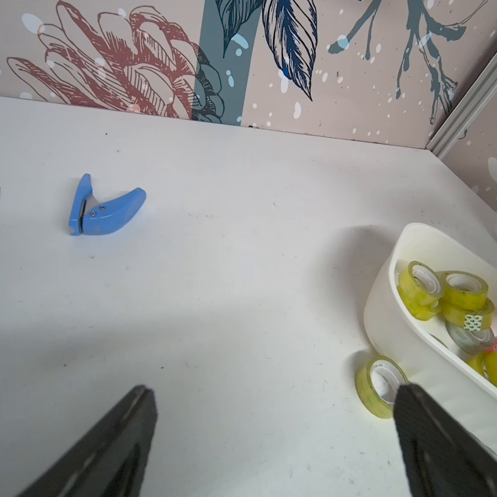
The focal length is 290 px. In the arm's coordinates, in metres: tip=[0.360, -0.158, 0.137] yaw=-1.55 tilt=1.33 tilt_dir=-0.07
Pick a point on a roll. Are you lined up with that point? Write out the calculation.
Roll: pixel (379, 388)
Spot straight below the gripper: (202, 479)
Error right in the picture ~ 0.141 m
Error up in the picture ~ 0.066 m
Picture right, in the arm's axes = (cos(yaw), sin(yaw)) = (cos(-1.55), sin(-1.55)) = (0.021, -1.000)
Picture up, in the arm's axes = (-sin(yaw), cos(yaw)) = (1.000, 0.021)
Move = error right * picture right + error up * picture up = 0.141 * (0.021, -1.000) + 0.066 * (1.000, 0.021) = (0.069, -0.140) m
Goal = tip + move = (0.360, -0.158) + (0.069, -0.140) = (0.429, -0.298) m
Distance to move = sqrt(0.069**2 + (-0.140)**2) = 0.156 m
Lined up (within 0.02 m)? 0.156 >= 0.02, so no
